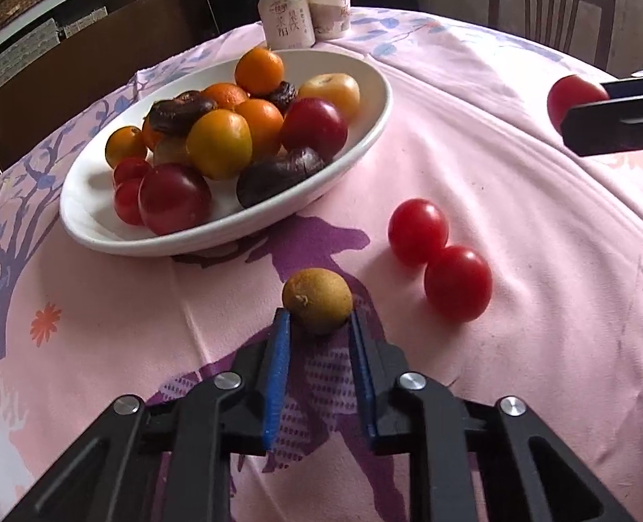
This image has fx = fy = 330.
<question>Give me the depth of the spot at (159, 358). Give it in m. Return JSON.</question>
<answer>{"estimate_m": 0.139}</answer>
<question>delta depth the spot at (155, 33) vs the spot at (285, 508), in m? Return JSON.</question>
<answer>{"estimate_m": 0.679}</answer>
<question>Guess how far the spot at (368, 170) is from the lens. Give it in m. Return JSON.</question>
<answer>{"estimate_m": 0.197}</answer>
